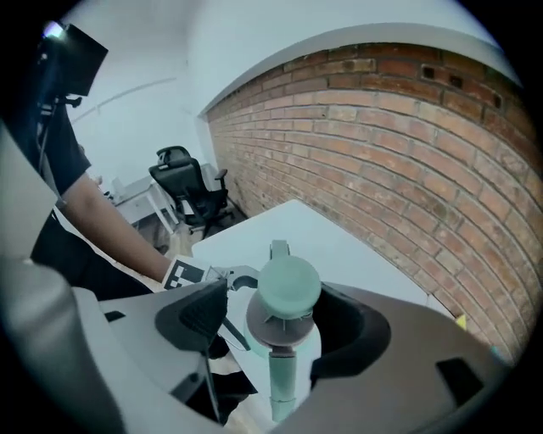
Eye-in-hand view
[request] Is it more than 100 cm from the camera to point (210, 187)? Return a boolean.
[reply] True
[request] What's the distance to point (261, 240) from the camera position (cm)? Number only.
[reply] 52.6
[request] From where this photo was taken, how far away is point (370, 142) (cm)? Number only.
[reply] 30.8
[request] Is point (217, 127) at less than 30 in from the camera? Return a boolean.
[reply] False
